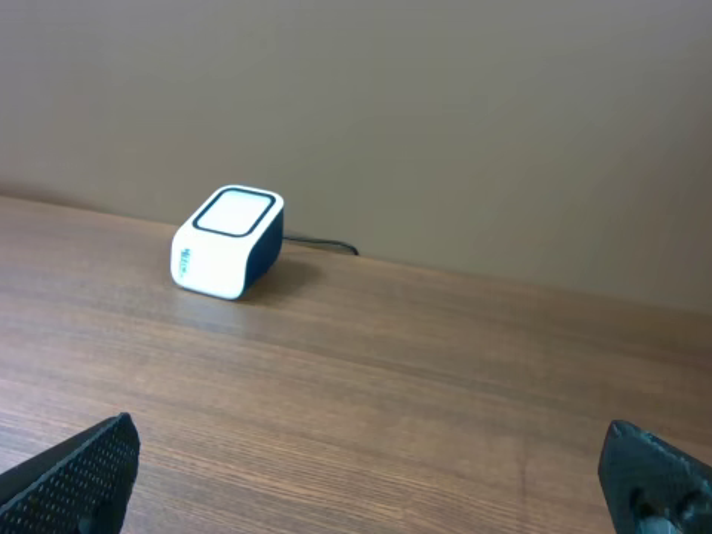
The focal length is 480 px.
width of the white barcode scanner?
Approx. 0.109m
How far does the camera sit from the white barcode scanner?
Approx. 0.497m
